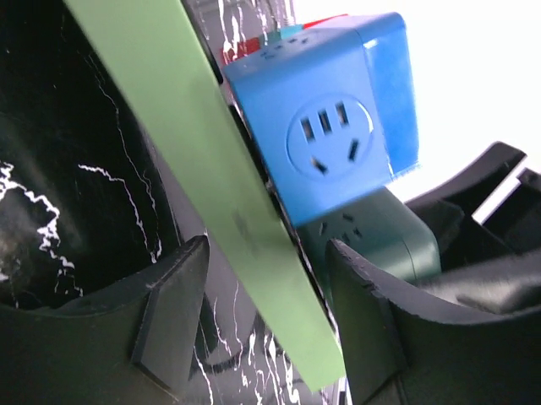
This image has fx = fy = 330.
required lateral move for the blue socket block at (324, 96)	Right.
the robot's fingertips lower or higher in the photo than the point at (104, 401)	Higher.
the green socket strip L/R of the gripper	Left.
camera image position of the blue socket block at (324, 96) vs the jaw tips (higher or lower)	Higher.
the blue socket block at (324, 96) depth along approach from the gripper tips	1.2 cm.
